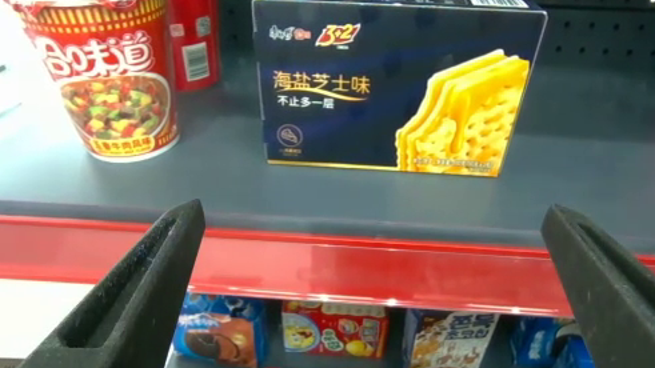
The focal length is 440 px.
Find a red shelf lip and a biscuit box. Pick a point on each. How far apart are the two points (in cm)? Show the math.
Red shelf lip: at (278, 264), depth ≈ 24.4 cm
Biscuit box: at (394, 71), depth ≈ 24.2 cm
Offset in the image plane ≈ 12.5 cm
Depth offset = 24.4 - 24.2 = 0.2 cm
Distance = sqrt(offset in the image plane^2 + depth offset^2) = sqrt(12.5^2 + 0.2^2) = 12.5 cm
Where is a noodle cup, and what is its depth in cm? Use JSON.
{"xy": [96, 36], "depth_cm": 23.5}
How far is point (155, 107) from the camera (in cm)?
27.7
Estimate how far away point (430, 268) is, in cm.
23.5
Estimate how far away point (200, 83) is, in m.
0.367
